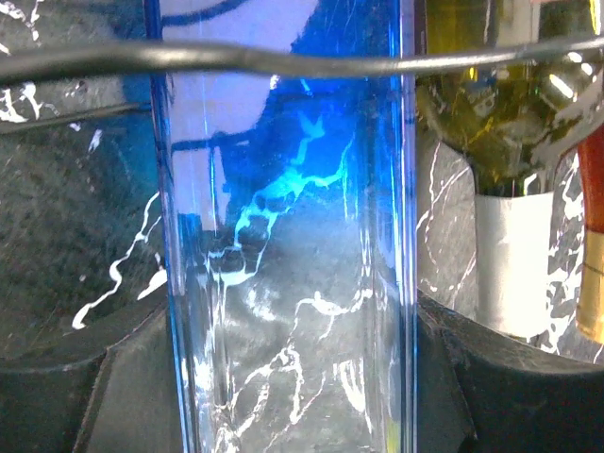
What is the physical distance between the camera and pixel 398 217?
9.4 cm

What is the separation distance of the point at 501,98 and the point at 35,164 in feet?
0.54

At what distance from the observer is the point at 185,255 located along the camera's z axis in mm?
93

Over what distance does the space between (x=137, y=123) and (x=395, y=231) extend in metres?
0.11

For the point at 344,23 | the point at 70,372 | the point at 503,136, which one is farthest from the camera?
the point at 503,136

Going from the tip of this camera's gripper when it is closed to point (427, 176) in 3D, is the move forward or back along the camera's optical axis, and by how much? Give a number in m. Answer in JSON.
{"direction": "forward", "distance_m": 0.062}

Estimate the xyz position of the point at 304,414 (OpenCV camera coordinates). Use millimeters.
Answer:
(1, 46, 99)

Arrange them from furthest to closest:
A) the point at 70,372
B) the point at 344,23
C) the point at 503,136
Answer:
the point at 503,136, the point at 344,23, the point at 70,372

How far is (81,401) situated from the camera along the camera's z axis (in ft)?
0.20

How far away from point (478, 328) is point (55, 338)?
5.93 inches

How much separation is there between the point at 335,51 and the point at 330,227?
0.127 feet

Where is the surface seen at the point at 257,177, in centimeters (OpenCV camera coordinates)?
(-1.0, -1.1, 9.1)

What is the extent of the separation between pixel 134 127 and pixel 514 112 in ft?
0.45

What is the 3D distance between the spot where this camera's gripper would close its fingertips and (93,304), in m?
0.08

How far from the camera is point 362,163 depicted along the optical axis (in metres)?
0.09

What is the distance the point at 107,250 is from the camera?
157 millimetres

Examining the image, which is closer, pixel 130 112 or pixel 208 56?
pixel 208 56

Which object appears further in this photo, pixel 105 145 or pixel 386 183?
pixel 105 145

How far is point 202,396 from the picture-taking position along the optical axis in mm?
99

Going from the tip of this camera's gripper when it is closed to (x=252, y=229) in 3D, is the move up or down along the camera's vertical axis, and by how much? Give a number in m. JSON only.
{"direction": "up", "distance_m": 0.018}

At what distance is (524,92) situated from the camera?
138mm

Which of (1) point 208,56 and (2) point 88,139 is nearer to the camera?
(1) point 208,56

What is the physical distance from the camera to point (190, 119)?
9.0 centimetres

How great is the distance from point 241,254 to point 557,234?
9.63 inches

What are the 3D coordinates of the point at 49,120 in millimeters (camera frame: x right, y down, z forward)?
(-89, -37, 142)

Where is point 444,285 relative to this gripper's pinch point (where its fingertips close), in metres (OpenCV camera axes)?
(0.084, 0.014, 0.080)

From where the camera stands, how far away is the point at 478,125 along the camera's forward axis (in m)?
0.15
